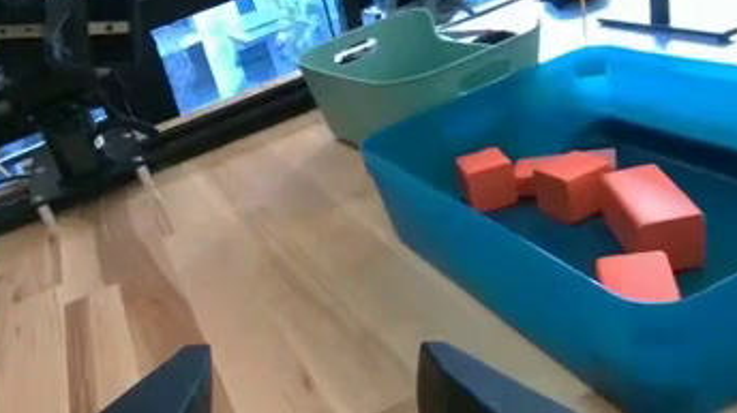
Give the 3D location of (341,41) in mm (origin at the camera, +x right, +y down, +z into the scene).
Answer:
(-28, -158, 684)

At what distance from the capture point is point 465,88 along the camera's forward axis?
524 mm

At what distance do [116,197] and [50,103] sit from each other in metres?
0.11

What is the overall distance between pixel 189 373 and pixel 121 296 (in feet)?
1.41

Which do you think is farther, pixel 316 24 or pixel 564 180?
pixel 316 24

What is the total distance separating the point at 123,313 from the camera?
465 millimetres

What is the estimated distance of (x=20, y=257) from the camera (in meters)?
0.60

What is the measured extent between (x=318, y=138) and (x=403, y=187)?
29.6 centimetres

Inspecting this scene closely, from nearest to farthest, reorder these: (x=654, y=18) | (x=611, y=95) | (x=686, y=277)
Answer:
(x=686, y=277)
(x=611, y=95)
(x=654, y=18)

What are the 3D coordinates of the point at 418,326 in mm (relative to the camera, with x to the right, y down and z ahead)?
(26, 66, 384)

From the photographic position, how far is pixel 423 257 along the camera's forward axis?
44.5 centimetres

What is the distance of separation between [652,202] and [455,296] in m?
0.11

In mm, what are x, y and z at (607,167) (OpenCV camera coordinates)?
(138, -22, 437)

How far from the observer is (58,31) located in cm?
51.8

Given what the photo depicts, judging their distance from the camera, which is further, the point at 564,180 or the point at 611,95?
the point at 611,95

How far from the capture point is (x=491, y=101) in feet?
1.62

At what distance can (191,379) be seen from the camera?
0.09 m

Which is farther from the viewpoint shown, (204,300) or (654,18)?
(654,18)

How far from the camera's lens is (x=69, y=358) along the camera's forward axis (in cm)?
42.8

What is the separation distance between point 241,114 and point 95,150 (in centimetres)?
16.5

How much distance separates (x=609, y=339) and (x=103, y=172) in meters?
0.56

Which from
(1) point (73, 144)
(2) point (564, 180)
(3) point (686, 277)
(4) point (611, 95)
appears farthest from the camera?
(1) point (73, 144)

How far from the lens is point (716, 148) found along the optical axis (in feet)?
1.46
